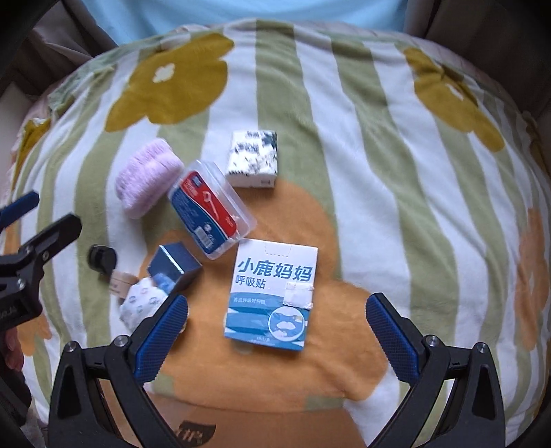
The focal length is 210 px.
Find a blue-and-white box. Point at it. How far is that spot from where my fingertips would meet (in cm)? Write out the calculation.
Where the fingertips would meet: pixel (277, 291), depth ≈ 12.9 cm
Blue-and-white box: pixel (271, 293), depth ≈ 16.7 cm
Ahead = object depth - fingertip depth = 16.7 - 12.9 = 3.8 cm
Right of the fingertips ≈ -0.5 cm
Down from the fingertips ≈ 1.2 cm
Distance = sqrt(ahead^2 + right^2 + down^2) = sqrt(3.8^2 + (-0.5)^2 + 1.2^2) = 4.0 cm
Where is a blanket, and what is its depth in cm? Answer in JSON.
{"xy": [430, 206], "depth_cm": 20.3}
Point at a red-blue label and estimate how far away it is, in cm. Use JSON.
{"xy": [211, 209], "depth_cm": 17.3}
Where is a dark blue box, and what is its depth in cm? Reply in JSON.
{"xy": [175, 265], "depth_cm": 17.3}
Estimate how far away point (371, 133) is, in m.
0.231
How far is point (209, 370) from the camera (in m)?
0.172
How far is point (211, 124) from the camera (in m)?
0.241
